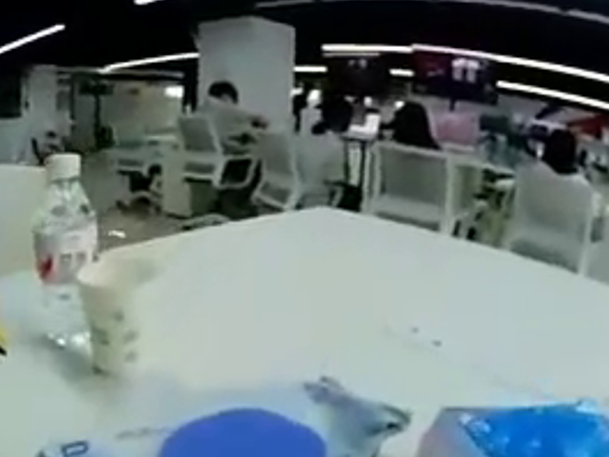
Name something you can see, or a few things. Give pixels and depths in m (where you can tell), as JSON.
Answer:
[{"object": "paper cup", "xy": [109, 319], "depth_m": 0.353}, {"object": "water bottle", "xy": [68, 278]}]

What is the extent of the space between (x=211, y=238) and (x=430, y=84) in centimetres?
329.1

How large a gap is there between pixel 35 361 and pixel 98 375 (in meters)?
0.069

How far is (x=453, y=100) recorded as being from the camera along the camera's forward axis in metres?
3.631

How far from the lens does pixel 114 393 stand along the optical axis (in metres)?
0.344

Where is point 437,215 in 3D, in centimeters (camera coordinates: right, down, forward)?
(76.3, -9.4, 274.8)

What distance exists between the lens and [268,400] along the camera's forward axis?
13.08 inches

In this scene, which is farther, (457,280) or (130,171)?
(130,171)

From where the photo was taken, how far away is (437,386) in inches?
16.33

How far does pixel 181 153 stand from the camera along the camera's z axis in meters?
3.954

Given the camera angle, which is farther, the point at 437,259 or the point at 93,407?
the point at 437,259

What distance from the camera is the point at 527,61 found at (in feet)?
16.581

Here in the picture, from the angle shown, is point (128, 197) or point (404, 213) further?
point (128, 197)

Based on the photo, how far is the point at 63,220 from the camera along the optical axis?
0.387 m

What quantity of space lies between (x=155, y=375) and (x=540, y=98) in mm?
5880

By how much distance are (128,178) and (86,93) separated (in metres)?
1.471

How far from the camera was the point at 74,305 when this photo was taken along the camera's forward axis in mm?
398

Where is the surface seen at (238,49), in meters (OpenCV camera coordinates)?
(-0.666, -2.124, 5.478)
